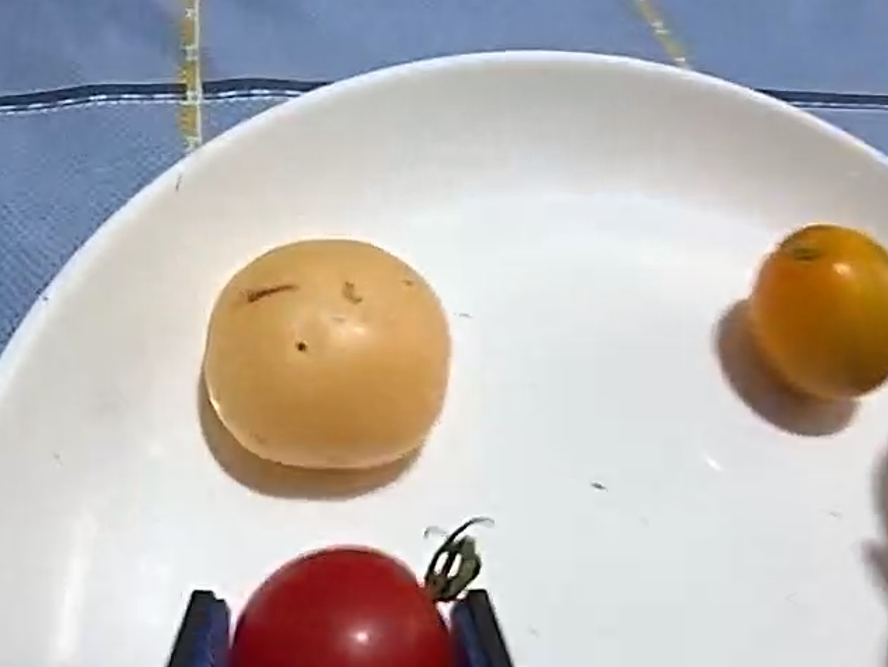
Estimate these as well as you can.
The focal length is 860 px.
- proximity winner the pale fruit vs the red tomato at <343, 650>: red tomato
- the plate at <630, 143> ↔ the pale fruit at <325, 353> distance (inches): 4
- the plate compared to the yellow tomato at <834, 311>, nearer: yellow tomato
